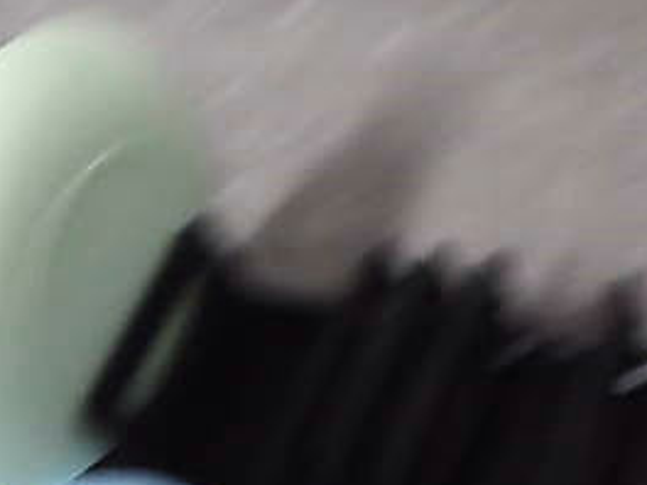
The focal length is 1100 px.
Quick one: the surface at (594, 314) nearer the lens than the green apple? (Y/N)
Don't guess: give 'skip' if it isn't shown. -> skip
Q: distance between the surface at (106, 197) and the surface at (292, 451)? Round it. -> 0.12 metres.
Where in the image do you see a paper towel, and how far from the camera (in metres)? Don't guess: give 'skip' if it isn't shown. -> skip
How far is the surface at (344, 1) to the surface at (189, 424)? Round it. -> 0.28 metres.
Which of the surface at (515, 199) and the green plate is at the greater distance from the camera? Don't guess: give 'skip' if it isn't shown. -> The surface at (515, 199).
